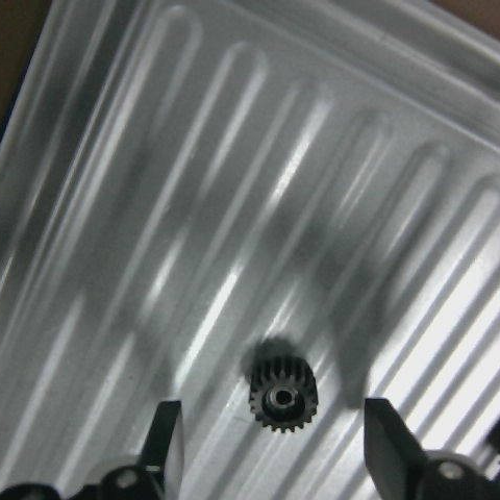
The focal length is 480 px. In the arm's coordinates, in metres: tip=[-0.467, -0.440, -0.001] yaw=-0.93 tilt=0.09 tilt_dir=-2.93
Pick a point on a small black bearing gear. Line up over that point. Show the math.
Small black bearing gear: at (283, 396)
Spot straight below the gripper: (272, 424)
Gap right in the image ~ 0.003 m
Gap up in the image ~ 0.013 m
Image right, in the arm's axes = (cos(yaw), sin(yaw)) = (cos(-0.93), sin(-0.93)) = (0.598, -0.802)
Image up, in the arm's axes = (-sin(yaw), cos(yaw)) = (0.802, 0.598)
Move = gap right * image right + gap up * image up = 0.003 * (0.598, -0.802) + 0.013 * (0.802, 0.598) = (0.012, 0.005) m
New position = tip + move = (-0.467, -0.440) + (0.012, 0.005) = (-0.455, -0.435) m
Distance to move = sqrt(0.012**2 + 0.005**2) = 0.013 m
Lined up already (within 0.02 m)? 0.013 < 0.02, so yes
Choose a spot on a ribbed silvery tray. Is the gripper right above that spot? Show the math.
Ribbed silvery tray: at (214, 188)
Spot straight below the gripper: (272, 424)
Gap right in the image ~ -0.016 m
Gap up in the image ~ 0.078 m
Image right, in the arm's axes = (cos(yaw), sin(yaw)) = (cos(-0.93), sin(-0.93)) = (0.598, -0.802)
Image up, in the arm's axes = (-sin(yaw), cos(yaw)) = (0.802, 0.598)
Move = gap right * image right + gap up * image up = -0.016 * (0.598, -0.802) + 0.078 * (0.802, 0.598) = (0.053, 0.059) m
New position = tip + move = (-0.467, -0.440) + (0.053, 0.059) = (-0.414, -0.381) m
Distance to move = sqrt(0.053**2 + 0.059**2) = 0.079 m
Lined up (within 0.02 m)? 0.079 >= 0.02, so no
